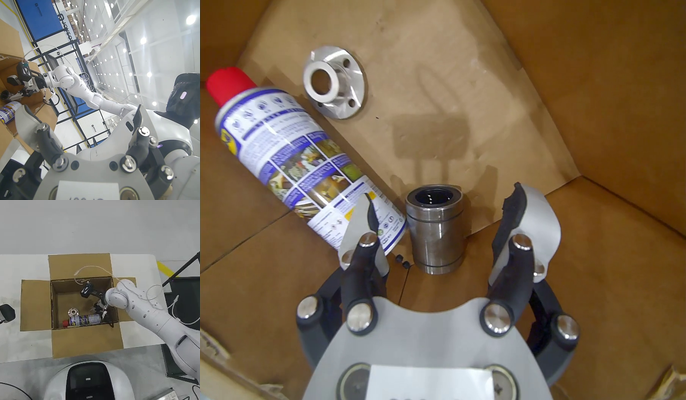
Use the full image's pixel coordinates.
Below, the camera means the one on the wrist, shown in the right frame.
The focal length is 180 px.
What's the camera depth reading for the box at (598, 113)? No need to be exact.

9 centimetres

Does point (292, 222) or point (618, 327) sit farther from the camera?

Point (292, 222)

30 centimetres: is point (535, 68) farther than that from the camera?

No

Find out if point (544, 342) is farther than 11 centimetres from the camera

No

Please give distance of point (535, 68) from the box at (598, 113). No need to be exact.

6 centimetres

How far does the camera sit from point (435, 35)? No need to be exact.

13 centimetres

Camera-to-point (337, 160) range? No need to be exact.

14 centimetres

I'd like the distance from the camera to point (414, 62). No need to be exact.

14 centimetres

